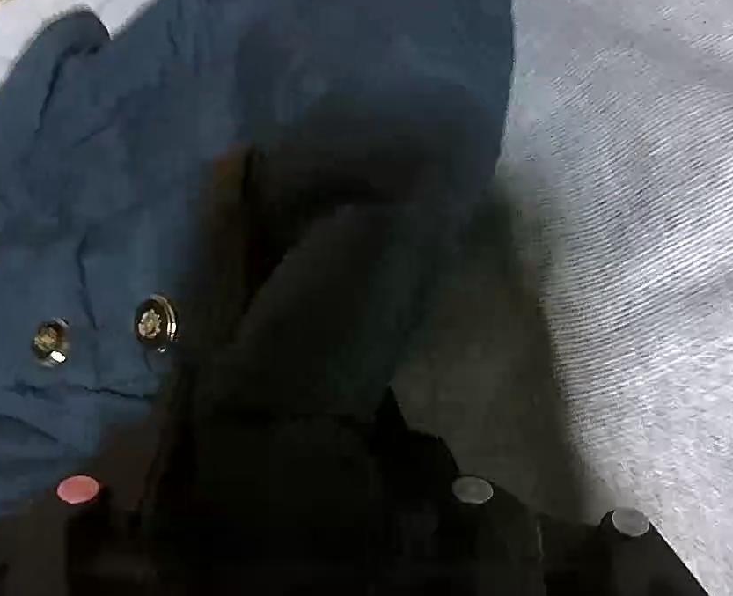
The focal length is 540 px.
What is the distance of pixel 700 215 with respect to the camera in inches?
4.26

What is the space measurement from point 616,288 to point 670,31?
3.05 inches

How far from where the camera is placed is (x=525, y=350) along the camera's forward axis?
0.12 meters

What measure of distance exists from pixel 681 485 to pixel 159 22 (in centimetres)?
22.3

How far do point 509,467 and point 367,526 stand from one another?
46mm

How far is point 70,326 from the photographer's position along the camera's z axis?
14.4 centimetres

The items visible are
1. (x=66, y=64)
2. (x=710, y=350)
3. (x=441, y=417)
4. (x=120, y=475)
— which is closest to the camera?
(x=120, y=475)

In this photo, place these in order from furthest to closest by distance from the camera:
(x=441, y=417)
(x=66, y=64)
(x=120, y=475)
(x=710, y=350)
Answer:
(x=66, y=64) → (x=441, y=417) → (x=710, y=350) → (x=120, y=475)

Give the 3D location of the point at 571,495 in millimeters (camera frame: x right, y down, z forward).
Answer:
(45, 42, 104)

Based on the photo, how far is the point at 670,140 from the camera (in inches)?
4.55

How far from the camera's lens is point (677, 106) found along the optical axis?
0.383 ft

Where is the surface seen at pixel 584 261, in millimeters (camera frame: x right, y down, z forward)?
(52, -8, 120)

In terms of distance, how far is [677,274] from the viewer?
0.11 meters

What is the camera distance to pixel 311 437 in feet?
0.31

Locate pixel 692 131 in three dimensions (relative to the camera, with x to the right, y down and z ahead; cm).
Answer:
(8.4, -3.8, 11.3)

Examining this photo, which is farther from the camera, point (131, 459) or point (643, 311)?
point (643, 311)

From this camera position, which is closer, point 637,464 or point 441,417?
point 637,464

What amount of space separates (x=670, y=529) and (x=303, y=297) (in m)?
0.09

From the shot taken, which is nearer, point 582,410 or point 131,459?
point 131,459

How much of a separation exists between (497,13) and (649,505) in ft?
0.44

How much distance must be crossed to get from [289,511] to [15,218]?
0.20 m

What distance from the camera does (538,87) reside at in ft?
0.45

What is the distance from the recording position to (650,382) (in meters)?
0.10
